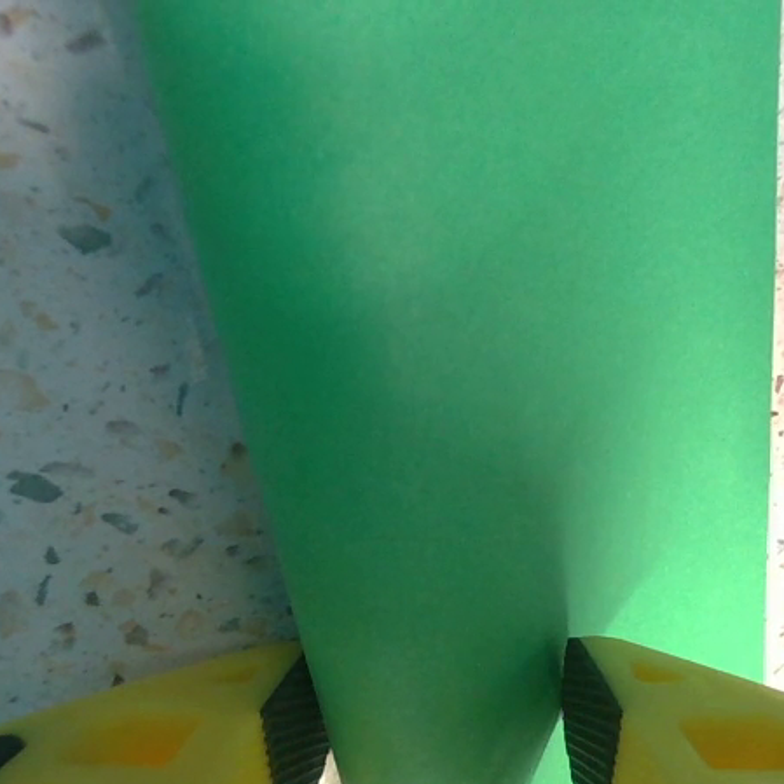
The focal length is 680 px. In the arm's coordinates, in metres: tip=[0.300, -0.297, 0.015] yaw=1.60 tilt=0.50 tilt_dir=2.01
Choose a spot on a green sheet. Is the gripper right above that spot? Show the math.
Green sheet: pixel (484, 219)
Where the gripper would land: (440, 667)
Gap right in the image ≈ 0.004 m
Gap up in the image ≈ 0.059 m
Image right, in the arm's axes = (cos(yaw), sin(yaw)) = (cos(1.60), sin(1.60)) = (-0.029, 1.000)
Image up, in the arm's axes = (-sin(yaw), cos(yaw)) = (-1.000, -0.029)
Move = gap right × image right + gap up × image up = 0.004 × (-0.029, 1.000) + 0.059 × (-1.000, -0.029) = (-0.059, 0.002) m
New position = tip + move = (0.300, -0.297) + (-0.059, 0.002) = (0.241, -0.295) m
Distance to move = √((-0.059)² + 0.002²) = 0.059 m
Lined up (within 0.02 m)? 0.059 ≥ 0.02, so no
